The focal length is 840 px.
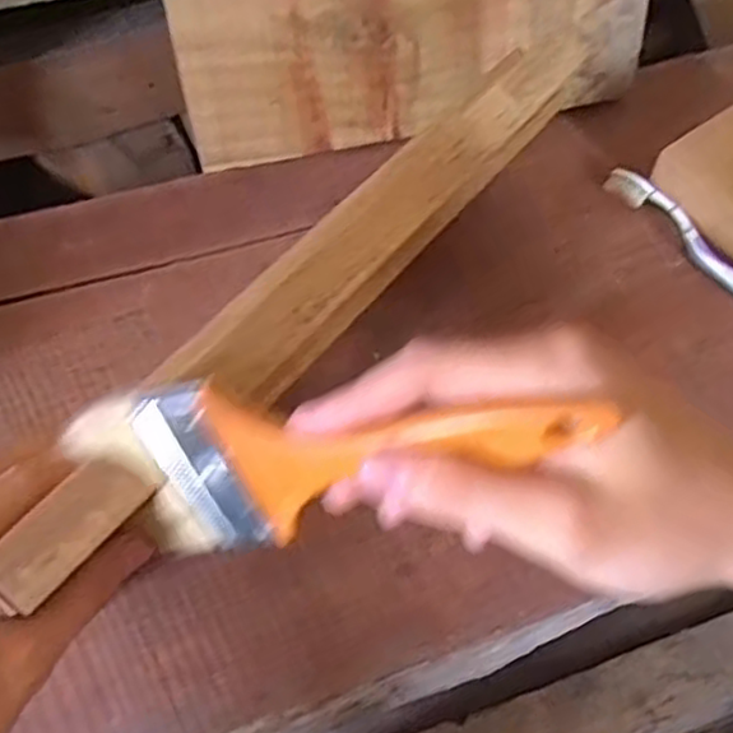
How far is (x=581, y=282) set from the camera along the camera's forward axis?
527mm

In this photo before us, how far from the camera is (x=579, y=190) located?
1.835 ft

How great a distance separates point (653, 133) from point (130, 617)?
46.1cm

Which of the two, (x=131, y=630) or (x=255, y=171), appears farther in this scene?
(x=255, y=171)

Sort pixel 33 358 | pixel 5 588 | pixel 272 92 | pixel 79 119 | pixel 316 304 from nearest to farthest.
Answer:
pixel 5 588, pixel 316 304, pixel 33 358, pixel 272 92, pixel 79 119

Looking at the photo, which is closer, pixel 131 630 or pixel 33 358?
pixel 131 630

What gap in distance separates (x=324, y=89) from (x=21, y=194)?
28.4 cm

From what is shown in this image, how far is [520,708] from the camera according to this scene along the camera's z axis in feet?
1.427

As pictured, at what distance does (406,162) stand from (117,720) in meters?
0.280

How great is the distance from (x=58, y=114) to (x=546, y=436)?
19.98 inches

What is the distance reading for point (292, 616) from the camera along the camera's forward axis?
15.57 inches

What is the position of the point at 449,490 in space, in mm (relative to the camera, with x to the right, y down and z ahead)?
(25, 37, 246)

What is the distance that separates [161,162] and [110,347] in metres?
0.218

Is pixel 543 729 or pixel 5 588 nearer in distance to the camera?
pixel 5 588

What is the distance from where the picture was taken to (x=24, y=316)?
0.480 m

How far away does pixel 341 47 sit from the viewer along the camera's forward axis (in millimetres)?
511

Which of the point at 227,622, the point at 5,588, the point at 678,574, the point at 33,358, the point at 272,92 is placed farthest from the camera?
the point at 272,92

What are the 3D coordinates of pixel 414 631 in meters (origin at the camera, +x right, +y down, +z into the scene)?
(0.023, 0.126, 0.394)

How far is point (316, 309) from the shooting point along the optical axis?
0.352 m

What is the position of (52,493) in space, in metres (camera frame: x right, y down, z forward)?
(-0.110, 0.045, 0.298)

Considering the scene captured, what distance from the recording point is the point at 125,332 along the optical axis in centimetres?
47.6

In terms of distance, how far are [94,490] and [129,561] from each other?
1.53 inches

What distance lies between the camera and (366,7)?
0.500 meters
